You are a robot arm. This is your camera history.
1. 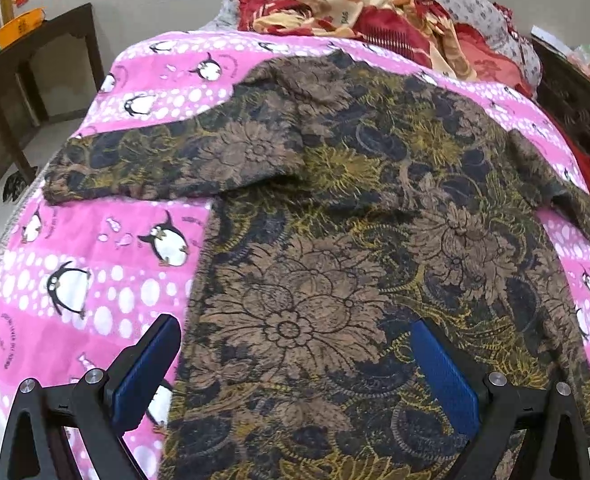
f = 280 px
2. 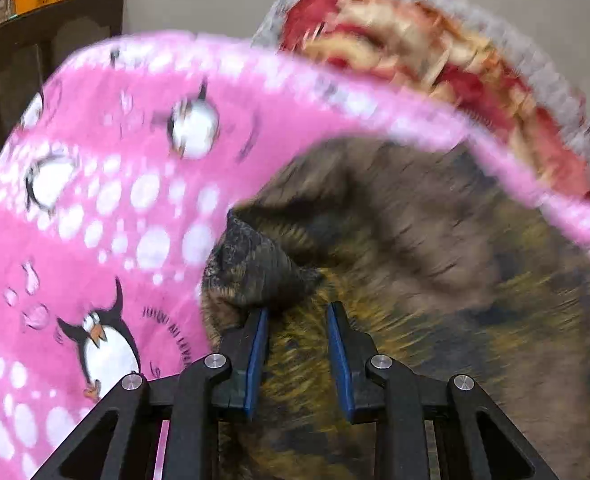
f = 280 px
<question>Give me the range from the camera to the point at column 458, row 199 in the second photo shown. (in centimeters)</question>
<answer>approx. 16.7 cm</answer>
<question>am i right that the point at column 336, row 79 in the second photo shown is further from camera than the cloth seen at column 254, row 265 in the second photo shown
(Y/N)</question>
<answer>Y</answer>
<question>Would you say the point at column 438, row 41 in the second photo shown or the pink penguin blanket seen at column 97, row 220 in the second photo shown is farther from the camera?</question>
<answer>the point at column 438, row 41 in the second photo shown</answer>
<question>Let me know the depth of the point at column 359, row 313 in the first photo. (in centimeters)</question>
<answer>approx. 20.4 cm</answer>
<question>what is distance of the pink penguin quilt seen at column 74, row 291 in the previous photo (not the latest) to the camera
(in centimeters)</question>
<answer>approx. 18.5 cm</answer>
